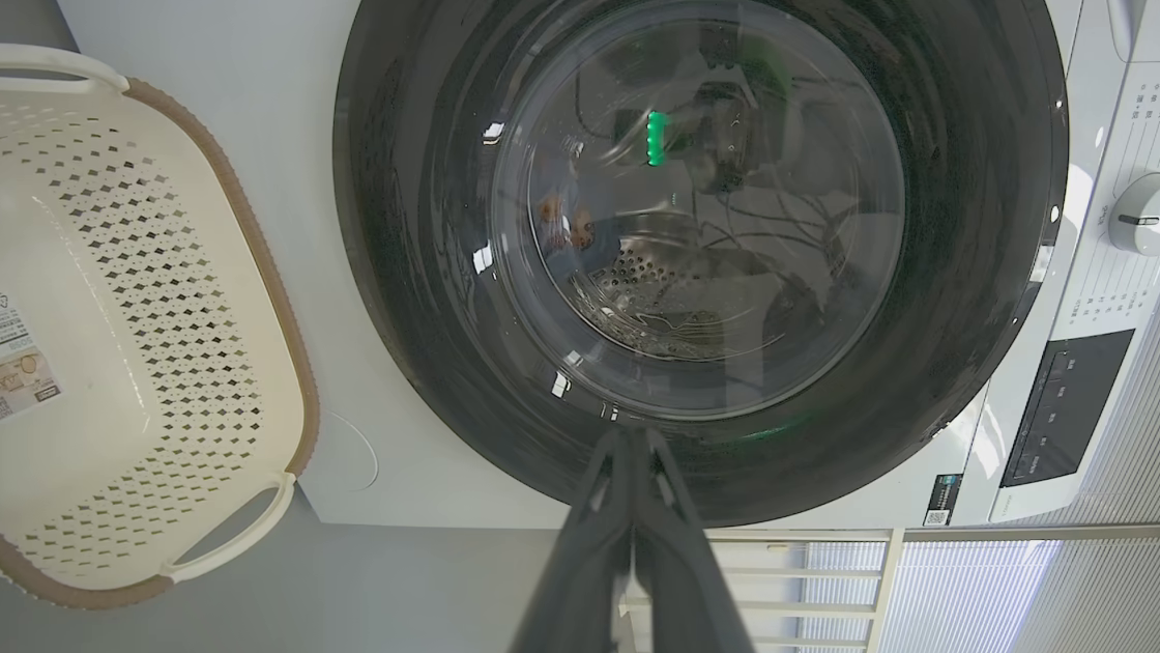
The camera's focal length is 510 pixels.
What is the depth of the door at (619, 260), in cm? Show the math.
Physical size ≈ 43.1 cm
Opposite edges: (350, 260), (1038, 260)
Apparent size = 1038 - 350 = 688 px
Distance = focal length * physical size / apparent size = 510 * 43.1 / 688 = 31.9 cm
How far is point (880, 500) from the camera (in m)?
0.434
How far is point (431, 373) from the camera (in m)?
0.366
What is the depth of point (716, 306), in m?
0.385
